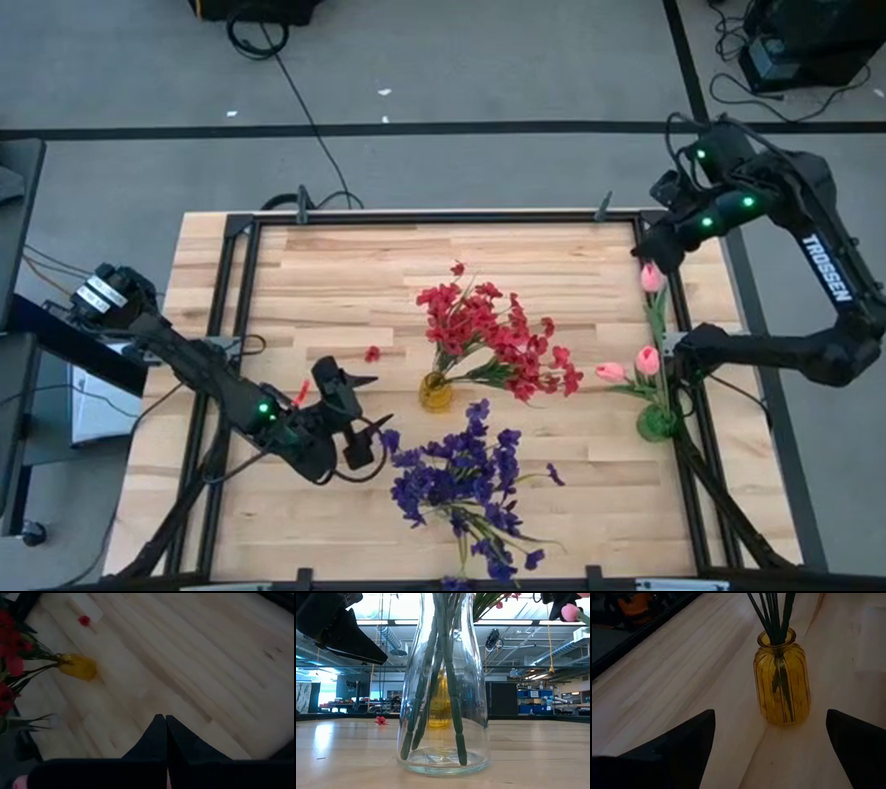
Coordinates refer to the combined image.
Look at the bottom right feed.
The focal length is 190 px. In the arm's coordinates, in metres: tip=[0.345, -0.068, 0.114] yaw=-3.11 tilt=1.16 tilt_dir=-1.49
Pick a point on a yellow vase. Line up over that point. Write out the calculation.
Yellow vase: at (782, 679)
Spot straight below the gripper: (780, 788)
Error right in the image ≈ 0.013 m
Error up in the image ≈ 0.079 m
Image right, in the arm's axes = (cos(yaw), sin(yaw)) = (cos(-3.11), sin(-3.11)) = (-1.000, -0.032)
Image up, in the arm's axes = (-sin(yaw), cos(yaw)) = (0.032, -1.000)
Move = error right × image right + error up × image up = 0.013 × (-1.000, -0.032) + 0.079 × (0.032, -1.000) = (-0.010, -0.079) m
Target = tip + move = (0.345, -0.068) + (-0.010, -0.079) = (0.335, -0.147) m
Distance to move = √((-0.010)² + (-0.079)²) = 0.080 m
Lined up already (within 0.02 m)? 0.080 ≥ 0.02, so no
